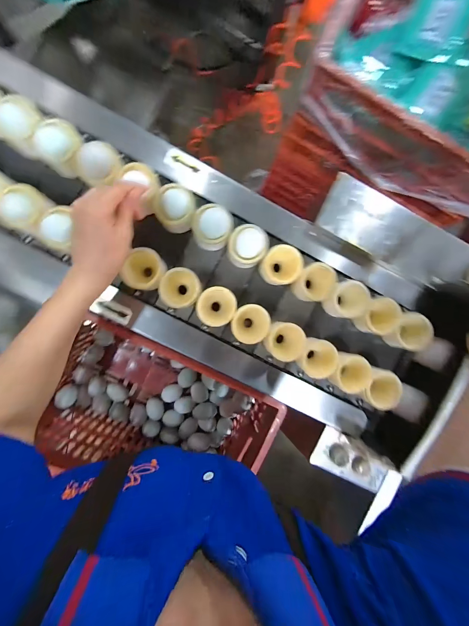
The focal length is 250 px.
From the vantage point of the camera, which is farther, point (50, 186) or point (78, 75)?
point (78, 75)

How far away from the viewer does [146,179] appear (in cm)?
37.4

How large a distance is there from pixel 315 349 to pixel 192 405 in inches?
14.33

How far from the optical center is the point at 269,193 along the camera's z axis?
870mm

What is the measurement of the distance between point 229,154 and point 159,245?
1045 mm

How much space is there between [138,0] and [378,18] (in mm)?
1305

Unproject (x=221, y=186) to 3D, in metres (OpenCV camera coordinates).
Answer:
(-0.024, -0.230, 0.463)

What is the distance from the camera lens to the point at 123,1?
116.9cm

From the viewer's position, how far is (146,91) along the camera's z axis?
4.392 feet

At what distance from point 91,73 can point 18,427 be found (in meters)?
1.703

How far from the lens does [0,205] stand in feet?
1.177

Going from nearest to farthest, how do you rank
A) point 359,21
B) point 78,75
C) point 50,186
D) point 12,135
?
1. point 12,135
2. point 50,186
3. point 359,21
4. point 78,75

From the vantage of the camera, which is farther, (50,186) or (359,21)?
(359,21)

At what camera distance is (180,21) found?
3.978ft

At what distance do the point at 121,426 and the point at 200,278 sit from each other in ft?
1.536

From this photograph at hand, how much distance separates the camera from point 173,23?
121.8 centimetres

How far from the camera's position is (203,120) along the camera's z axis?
1322 mm

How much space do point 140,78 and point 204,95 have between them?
1.089ft

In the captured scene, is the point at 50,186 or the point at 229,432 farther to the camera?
the point at 229,432

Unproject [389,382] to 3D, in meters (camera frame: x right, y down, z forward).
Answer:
(0.256, 0.115, 0.421)

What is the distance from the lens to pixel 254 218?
1.623 feet

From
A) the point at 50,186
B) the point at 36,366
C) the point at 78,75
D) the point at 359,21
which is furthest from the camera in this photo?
the point at 78,75

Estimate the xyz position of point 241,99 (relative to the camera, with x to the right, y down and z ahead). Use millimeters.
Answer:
(37, -1140, 1362)
